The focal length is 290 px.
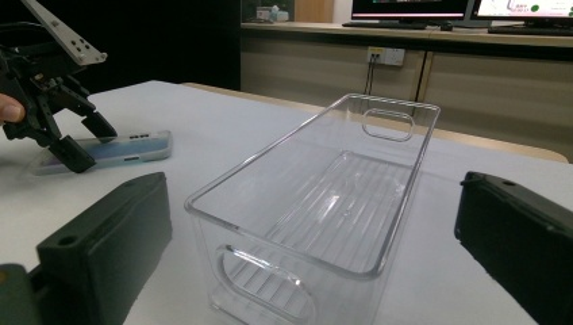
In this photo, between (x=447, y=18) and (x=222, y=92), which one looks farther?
(x=447, y=18)

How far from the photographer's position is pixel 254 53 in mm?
1752

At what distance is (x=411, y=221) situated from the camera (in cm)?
25.0

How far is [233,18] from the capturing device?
137.9 cm

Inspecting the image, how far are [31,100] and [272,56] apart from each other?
153.6 centimetres

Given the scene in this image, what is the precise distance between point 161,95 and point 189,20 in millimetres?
757

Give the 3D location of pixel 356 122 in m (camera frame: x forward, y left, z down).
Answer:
(0.343, -0.082, -0.046)

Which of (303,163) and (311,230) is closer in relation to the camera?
(311,230)

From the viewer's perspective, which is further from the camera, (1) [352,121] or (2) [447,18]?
(2) [447,18]

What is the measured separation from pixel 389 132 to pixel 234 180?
0.317 metres

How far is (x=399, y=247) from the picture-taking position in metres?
0.223

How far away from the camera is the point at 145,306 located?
181 millimetres

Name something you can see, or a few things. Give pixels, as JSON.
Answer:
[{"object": "clear bin", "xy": [325, 215]}]

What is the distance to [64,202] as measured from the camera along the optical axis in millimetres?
273

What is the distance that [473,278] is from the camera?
0.198 metres

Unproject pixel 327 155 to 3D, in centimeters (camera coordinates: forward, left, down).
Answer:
(32.0, -4.5, -0.7)

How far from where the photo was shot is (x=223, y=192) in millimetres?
171

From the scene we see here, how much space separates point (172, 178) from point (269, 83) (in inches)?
60.92
